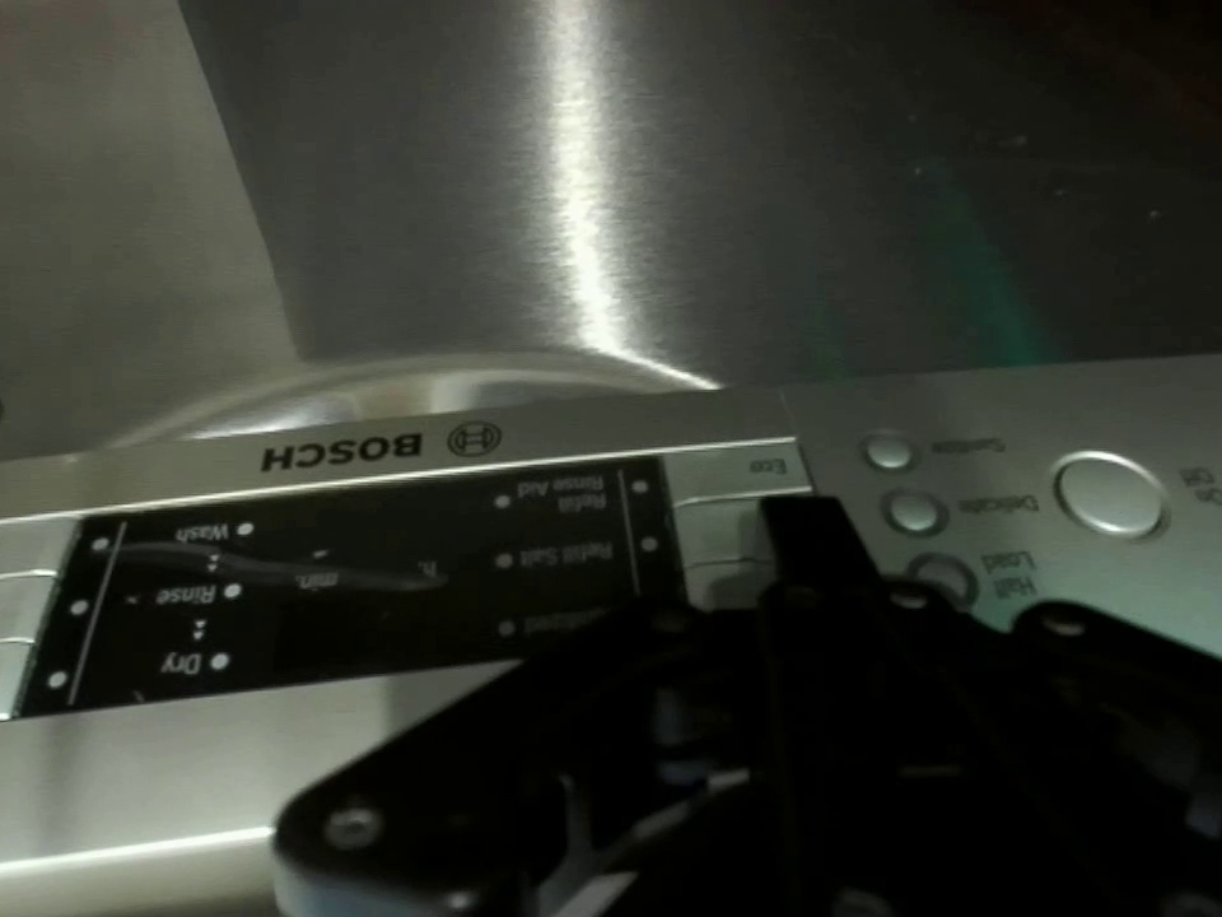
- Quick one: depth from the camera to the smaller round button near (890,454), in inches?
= 7.8
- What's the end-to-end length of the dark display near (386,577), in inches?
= 4.7
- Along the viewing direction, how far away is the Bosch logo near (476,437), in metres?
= 0.203
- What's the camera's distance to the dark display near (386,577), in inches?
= 7.1
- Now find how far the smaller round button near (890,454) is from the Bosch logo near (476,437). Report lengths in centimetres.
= 8.8
